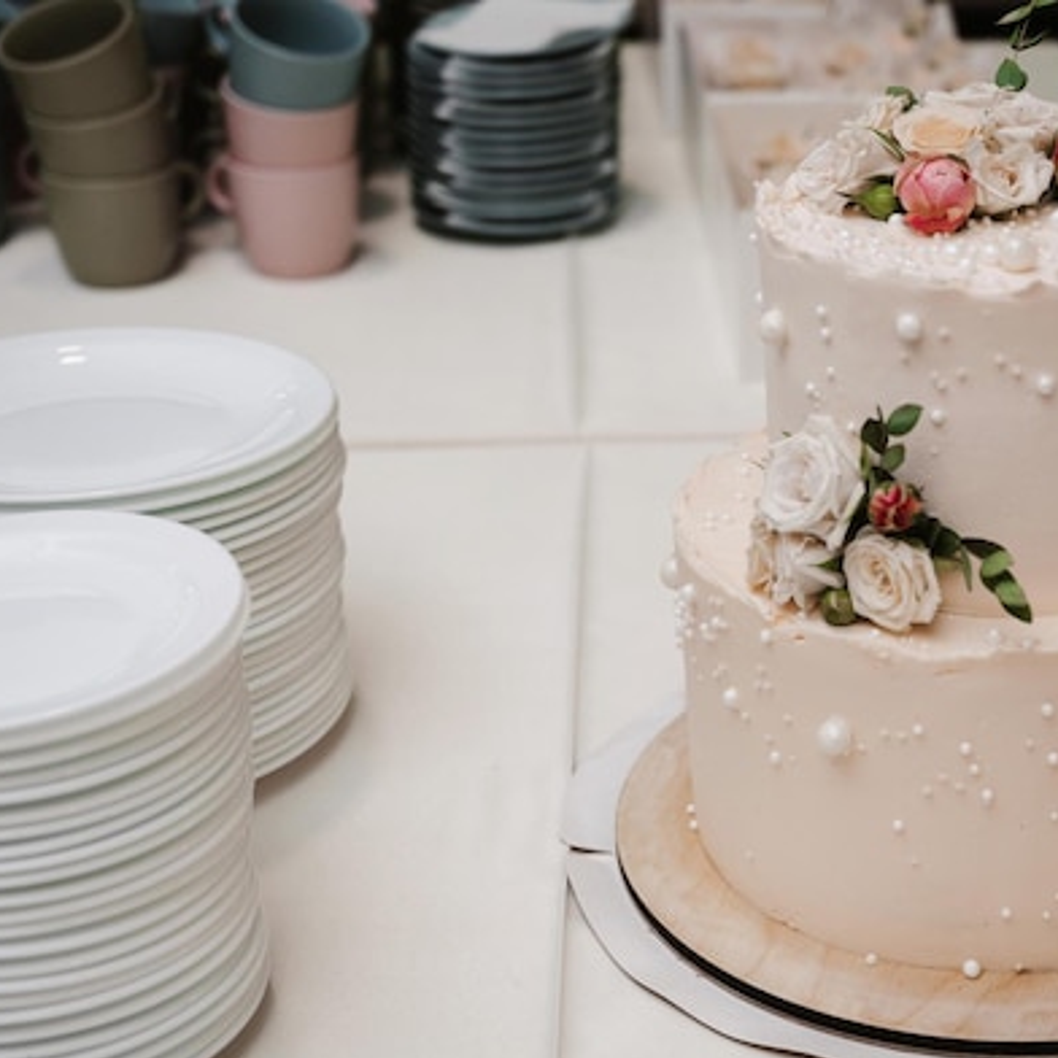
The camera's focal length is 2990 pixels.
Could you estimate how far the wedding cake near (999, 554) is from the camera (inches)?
39.5 in
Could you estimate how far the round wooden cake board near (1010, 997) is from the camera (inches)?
41.5 in
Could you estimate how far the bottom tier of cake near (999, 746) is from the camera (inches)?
40.5 in
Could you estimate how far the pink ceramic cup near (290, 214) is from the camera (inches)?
65.6 in
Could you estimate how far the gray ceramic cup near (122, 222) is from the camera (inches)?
64.5 in
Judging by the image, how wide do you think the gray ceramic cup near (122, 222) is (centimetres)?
8.1 cm
